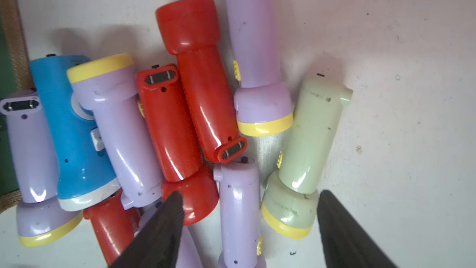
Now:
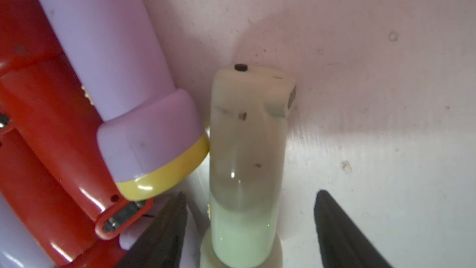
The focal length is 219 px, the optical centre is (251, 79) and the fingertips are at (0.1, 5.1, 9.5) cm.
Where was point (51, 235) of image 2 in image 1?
[173, 157]
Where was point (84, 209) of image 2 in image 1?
[204, 143]
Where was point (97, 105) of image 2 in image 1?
[240, 79]
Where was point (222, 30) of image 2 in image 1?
[307, 52]
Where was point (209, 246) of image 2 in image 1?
[277, 180]
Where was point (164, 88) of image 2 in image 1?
[280, 78]
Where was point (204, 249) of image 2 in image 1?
[273, 183]
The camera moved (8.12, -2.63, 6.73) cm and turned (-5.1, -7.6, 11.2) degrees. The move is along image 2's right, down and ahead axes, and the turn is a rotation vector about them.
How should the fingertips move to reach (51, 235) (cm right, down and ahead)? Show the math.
Same point in image 1: (173, 157)
Lens distortion: small
Without the rotation = (173, 157) rotated by (5.1, 7.6, -11.2) degrees = (220, 144)
Shift in x = 220 - 51 = 169 px
Pixels from centre = 220 - 251 = -31 px
Depth = (focal length · move right - pixels from centre · move ahead) / shift = (219 · 8.12 - (-31) · 6.73) / 169 = (1778.28 - (-208.63)) / 169 = 1986.91 / 169 = 11.8 cm
Right of the camera ≈ -10.8 cm
Down from the camera ≈ 7.9 cm
From the fingertips = (right, down, depth) - fingertips = (-10.8, 7.9, 11.8) - (0.1, 5.1, 9.5) = (-10.9, 2.8, 2.3) cm
Between the fingers? no
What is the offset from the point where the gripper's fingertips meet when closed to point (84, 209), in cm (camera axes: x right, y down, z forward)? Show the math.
Same point in image 1: (204, 143)
Lens distortion: small
Without the rotation = (204, 143) rotated by (5.1, 7.6, -11.2) degrees = (245, 126)
Shift in x = 245 - 84 = 161 px
Pixels from centre = 245 - 251 = -6 px
Depth = (focal length · move right - pixels from centre · move ahead) / shift = (219 · 8.12 - (-6) · 6.73) / 161 = (1778.28 - (-40.38)) / 161 = 1818.66 / 161 = 11.3 cm
Right of the camera ≈ -8.6 cm
Down from the camera ≈ 6.3 cm
From the fingertips = (right, down, depth) - fingertips = (-8.6, 6.3, 11.3) - (0.1, 5.1, 9.5) = (-8.7, 1.2, 1.8) cm
Between the fingers? no
